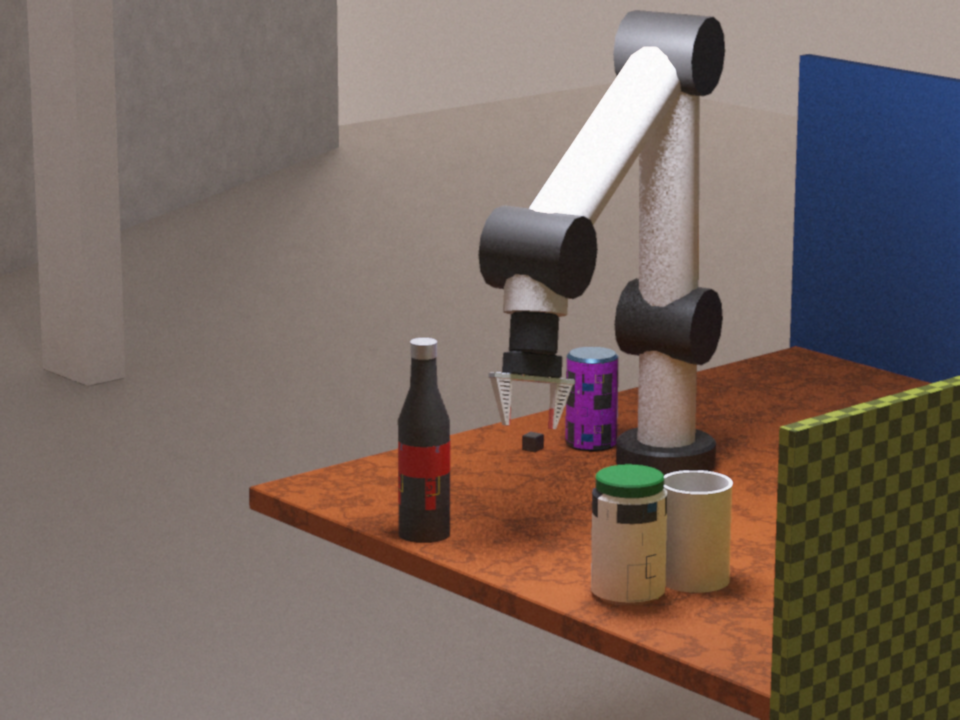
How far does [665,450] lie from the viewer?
331.8cm

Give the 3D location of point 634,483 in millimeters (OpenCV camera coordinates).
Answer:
(164, 131, 2874)

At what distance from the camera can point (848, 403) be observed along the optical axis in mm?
3634

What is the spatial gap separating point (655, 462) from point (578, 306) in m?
3.209

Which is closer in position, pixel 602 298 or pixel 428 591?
pixel 428 591

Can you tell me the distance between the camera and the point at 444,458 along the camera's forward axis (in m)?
3.081

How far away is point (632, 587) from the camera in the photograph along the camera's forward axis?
113.98 inches

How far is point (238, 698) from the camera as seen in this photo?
419.9cm

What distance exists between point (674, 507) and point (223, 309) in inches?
143.77

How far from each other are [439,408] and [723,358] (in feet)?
10.038

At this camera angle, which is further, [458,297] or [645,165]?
[458,297]

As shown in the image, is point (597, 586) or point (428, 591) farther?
point (428, 591)

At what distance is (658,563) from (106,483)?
2.480 metres

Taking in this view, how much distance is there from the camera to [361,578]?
4.711m

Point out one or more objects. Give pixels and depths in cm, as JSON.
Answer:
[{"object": "bottle", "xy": [423, 452], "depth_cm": 306.7}, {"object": "mug", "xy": [698, 531], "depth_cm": 292.6}]

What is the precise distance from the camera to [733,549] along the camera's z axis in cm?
307.8

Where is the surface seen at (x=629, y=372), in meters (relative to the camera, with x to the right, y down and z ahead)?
(0.329, 0.028, 5.959)

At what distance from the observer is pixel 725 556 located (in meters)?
2.952
